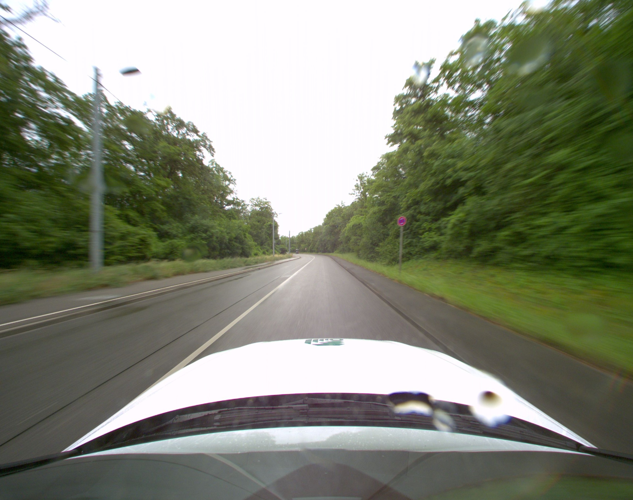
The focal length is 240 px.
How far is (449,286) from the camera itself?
645 centimetres

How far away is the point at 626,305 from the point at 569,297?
0.81 metres

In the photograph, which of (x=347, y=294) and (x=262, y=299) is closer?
(x=262, y=299)

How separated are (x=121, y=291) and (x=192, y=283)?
263 centimetres

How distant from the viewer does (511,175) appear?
318 inches

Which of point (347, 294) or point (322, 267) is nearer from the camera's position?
point (347, 294)

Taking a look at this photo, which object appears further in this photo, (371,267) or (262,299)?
(371,267)

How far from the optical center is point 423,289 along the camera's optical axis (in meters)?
7.51

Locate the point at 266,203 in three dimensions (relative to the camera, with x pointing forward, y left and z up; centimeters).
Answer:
(6841, 1565, 1303)

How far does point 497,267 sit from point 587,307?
14.7 ft

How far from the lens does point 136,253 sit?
16.3 metres

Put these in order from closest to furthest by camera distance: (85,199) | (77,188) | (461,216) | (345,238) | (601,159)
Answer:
1. (601,159)
2. (461,216)
3. (77,188)
4. (85,199)
5. (345,238)

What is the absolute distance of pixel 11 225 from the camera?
940 cm

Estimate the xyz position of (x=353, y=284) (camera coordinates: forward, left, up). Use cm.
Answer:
(1048, -146, -155)

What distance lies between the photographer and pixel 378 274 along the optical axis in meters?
12.1

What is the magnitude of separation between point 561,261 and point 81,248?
2133cm

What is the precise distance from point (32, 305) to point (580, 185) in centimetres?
1493

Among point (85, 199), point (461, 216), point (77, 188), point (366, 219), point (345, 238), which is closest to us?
point (461, 216)

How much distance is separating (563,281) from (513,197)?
2949 mm

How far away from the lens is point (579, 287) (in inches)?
226

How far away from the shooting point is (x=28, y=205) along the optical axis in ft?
32.7

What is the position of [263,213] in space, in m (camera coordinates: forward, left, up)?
(70.05, 17.00, 10.22)

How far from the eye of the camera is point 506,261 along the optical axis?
341 inches
